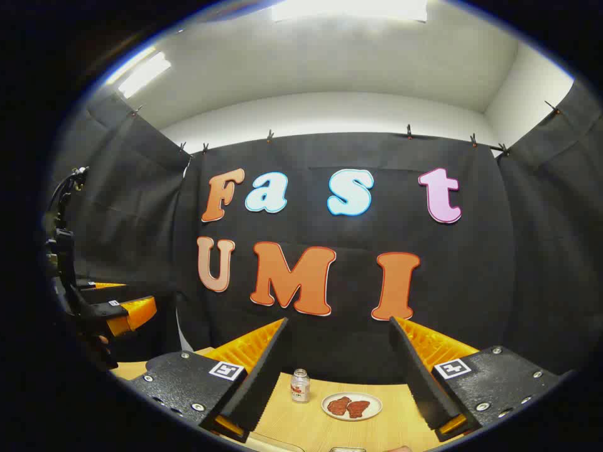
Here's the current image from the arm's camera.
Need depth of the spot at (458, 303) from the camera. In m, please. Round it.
around 0.52 m
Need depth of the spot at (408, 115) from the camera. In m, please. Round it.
around 1.82 m
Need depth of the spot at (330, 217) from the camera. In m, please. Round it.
around 0.78 m
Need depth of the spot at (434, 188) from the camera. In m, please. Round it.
around 0.68 m
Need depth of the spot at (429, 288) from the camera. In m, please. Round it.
around 0.58 m
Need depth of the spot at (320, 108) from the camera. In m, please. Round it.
around 2.00 m
